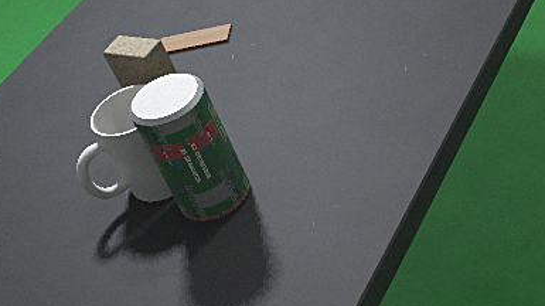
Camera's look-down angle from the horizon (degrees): 38
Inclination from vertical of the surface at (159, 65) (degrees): 0
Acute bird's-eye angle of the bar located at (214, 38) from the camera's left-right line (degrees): 7
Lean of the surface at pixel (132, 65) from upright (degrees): 0
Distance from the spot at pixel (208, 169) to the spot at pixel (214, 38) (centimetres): 29.1
